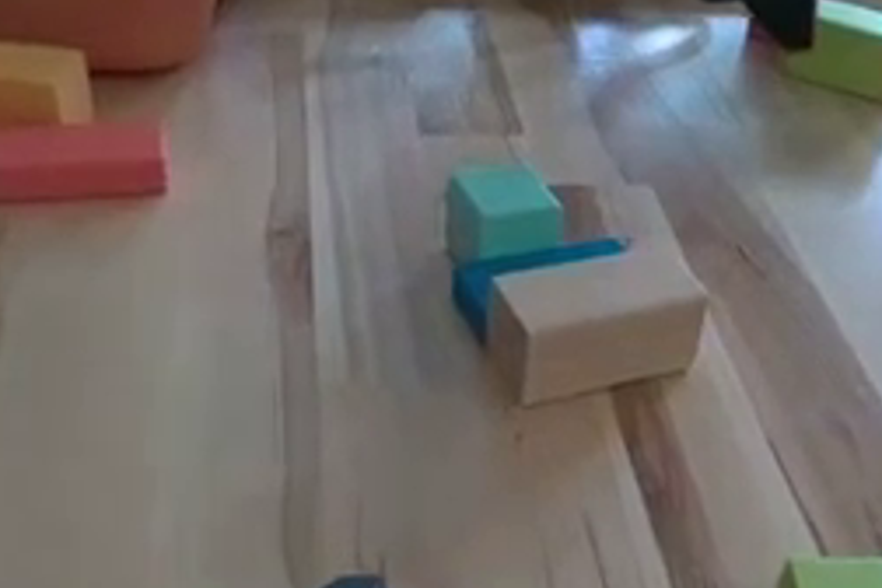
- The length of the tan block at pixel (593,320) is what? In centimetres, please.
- Probably 6.6 centimetres.
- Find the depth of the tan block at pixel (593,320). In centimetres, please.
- I'd estimate 33.3 centimetres.
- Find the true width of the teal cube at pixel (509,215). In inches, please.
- Best guess: 1.5 inches.
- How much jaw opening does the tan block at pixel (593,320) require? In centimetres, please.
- 3.9 centimetres
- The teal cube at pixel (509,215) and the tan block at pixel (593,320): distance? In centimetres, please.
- It's about 5.7 centimetres.
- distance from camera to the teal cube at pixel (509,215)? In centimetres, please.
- The camera is 36.8 centimetres from the teal cube at pixel (509,215).
